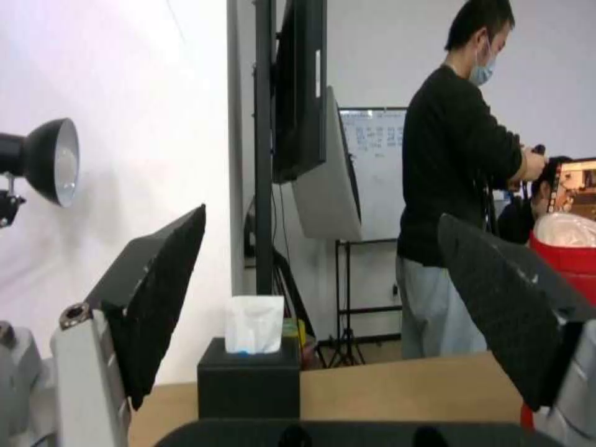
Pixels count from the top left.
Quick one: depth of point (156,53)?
Somewhere near 0.711 meters.
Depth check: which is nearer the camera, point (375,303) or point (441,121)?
Point (441,121) is in front.
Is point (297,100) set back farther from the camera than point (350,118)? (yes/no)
No
